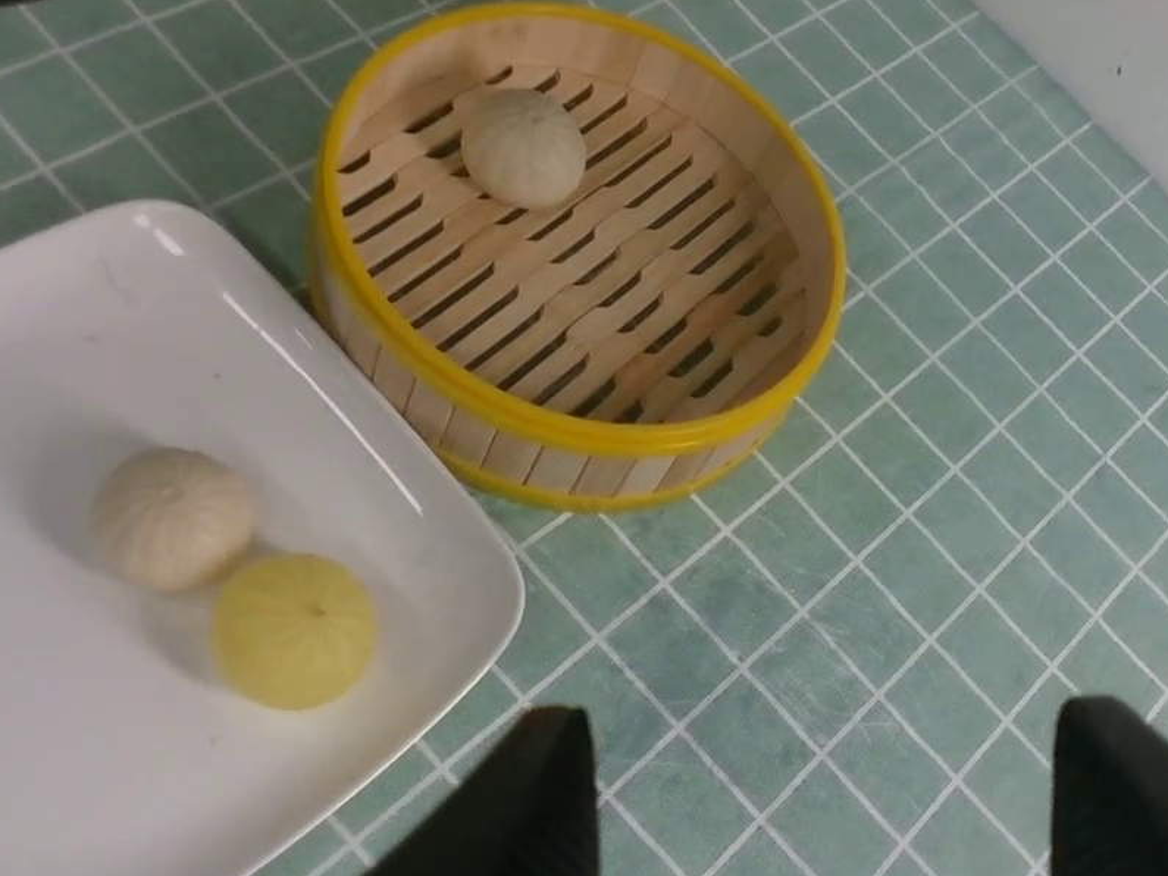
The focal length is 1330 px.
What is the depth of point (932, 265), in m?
0.714
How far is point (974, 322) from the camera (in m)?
0.704
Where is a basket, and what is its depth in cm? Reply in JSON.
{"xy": [586, 338], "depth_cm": 57.4}
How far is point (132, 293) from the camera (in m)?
0.526
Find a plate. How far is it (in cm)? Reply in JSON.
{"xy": [52, 787], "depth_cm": 43.8}
